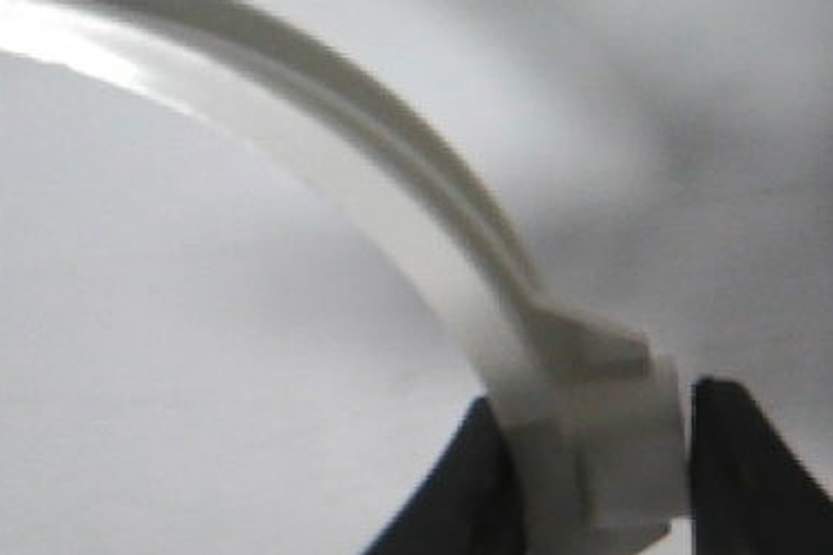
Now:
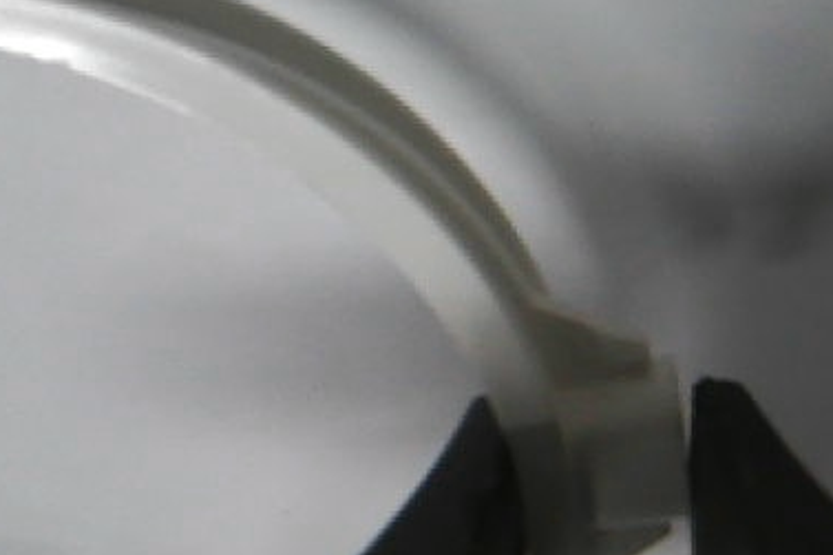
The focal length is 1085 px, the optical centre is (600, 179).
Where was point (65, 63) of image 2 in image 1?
moved
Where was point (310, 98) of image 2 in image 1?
moved
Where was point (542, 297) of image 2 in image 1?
moved
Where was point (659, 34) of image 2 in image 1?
out of view
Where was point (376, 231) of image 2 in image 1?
moved
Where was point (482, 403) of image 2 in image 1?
on the gripper
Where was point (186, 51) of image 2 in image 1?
moved
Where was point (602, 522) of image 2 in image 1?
on the gripper
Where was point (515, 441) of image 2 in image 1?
on the gripper
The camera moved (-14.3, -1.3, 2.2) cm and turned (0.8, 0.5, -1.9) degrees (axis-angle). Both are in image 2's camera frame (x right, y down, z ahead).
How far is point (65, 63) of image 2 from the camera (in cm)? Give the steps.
Same point in image 1: it moved, so can't triangulate
Depth ≈ 9.7 cm
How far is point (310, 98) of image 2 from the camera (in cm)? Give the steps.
Same point in image 1: it moved, so can't triangulate
Depth ≈ 9.8 cm
